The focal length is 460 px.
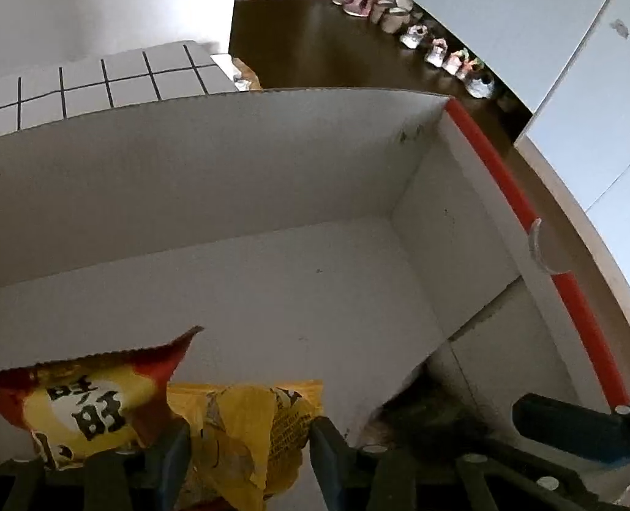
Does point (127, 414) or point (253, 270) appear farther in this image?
point (253, 270)

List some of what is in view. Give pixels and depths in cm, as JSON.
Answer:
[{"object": "yellow snack packet", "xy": [249, 431], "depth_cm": 12.0}]

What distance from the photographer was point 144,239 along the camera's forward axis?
0.798ft

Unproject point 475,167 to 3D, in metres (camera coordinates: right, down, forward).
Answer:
(0.085, -0.048, 0.229)

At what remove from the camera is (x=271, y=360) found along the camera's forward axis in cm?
24.1

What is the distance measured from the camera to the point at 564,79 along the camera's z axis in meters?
1.44

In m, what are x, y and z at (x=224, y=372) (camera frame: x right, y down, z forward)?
(-0.047, 0.061, 0.231)

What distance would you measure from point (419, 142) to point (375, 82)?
1675 mm

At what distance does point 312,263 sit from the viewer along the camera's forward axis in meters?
0.28

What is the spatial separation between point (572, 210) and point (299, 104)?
171.0 cm

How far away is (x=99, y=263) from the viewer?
242mm

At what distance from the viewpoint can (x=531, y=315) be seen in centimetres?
20.7

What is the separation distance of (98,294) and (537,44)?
1824 millimetres

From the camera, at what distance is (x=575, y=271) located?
58.12 inches

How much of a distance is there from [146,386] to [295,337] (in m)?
0.11

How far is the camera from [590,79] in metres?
1.34

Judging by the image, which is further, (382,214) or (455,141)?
(382,214)

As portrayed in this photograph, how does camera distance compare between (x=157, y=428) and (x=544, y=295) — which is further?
(x=544, y=295)
